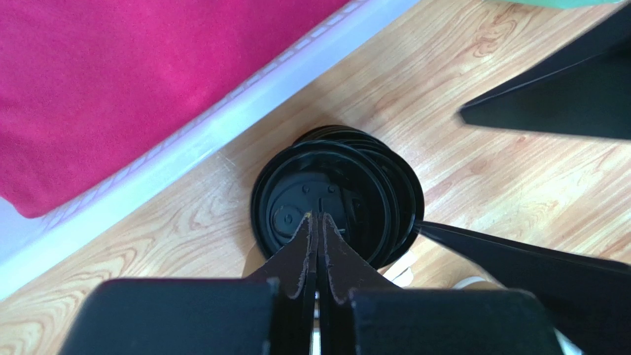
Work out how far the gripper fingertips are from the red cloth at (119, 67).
12.3 cm
